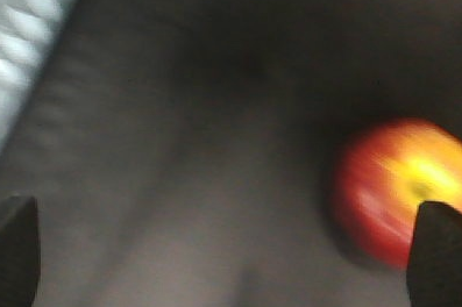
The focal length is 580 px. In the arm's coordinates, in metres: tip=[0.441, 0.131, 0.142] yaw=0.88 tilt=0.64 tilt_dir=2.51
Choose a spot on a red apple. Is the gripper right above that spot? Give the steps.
Red apple: at (407, 162)
Going straight down, the gripper lands at: (236, 248)
Gap right in the picture ≈ 0.090 m
Gap up in the picture ≈ 0.045 m
Picture right, in the arm's axes = (cos(yaw), sin(yaw)) = (cos(0.88), sin(0.88)) = (0.637, 0.771)
Picture up, in the arm's axes = (-sin(yaw), cos(yaw)) = (-0.771, 0.637)
Move = gap right * picture right + gap up * picture up = 0.090 * (0.637, 0.771) + 0.045 * (-0.771, 0.637) = (0.023, 0.098) m
Goal = tip + move = (0.441, 0.131) + (0.023, 0.098) = (0.464, 0.229) m
Length of the move = sqrt(0.023^2 + 0.098^2) = 0.101 m
Lined up (within 0.02 m)? 0.101 >= 0.02, so no
